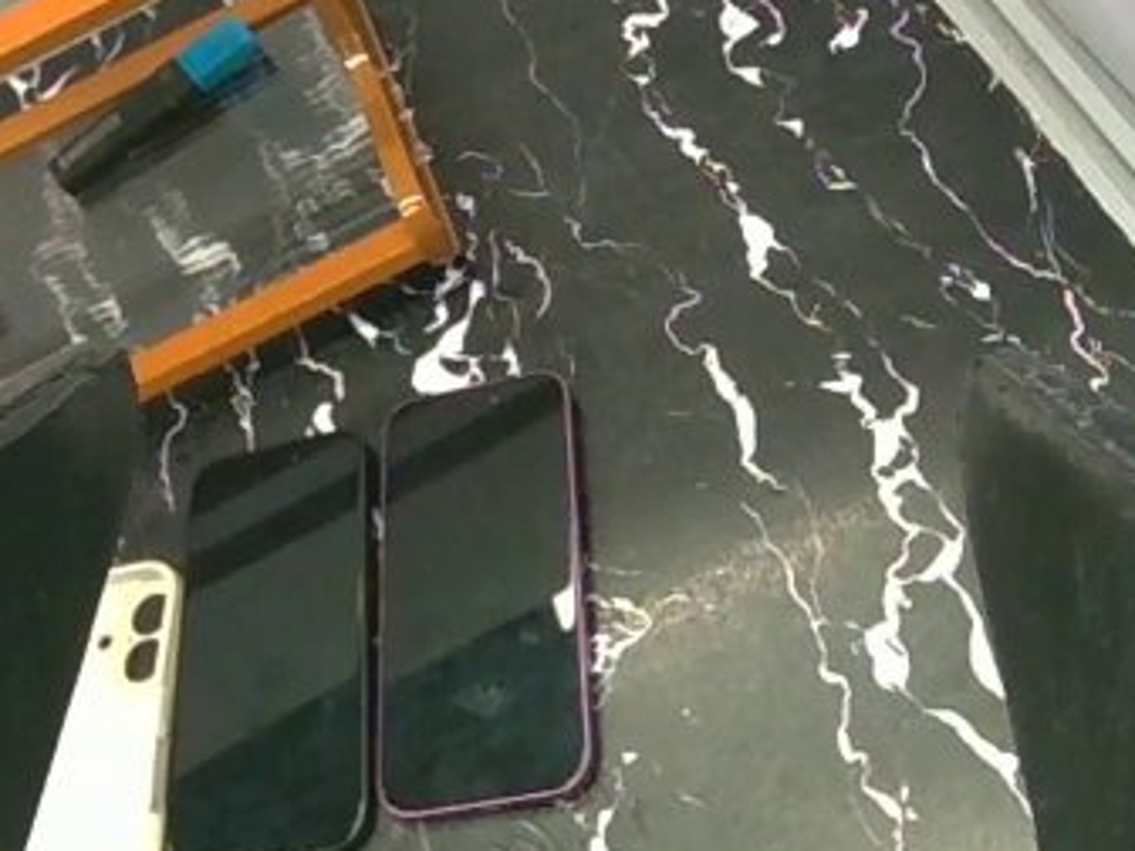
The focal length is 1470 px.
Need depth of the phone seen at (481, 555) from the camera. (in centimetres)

49.8 centimetres

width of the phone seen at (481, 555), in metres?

0.070 metres

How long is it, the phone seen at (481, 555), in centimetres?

14.6 centimetres

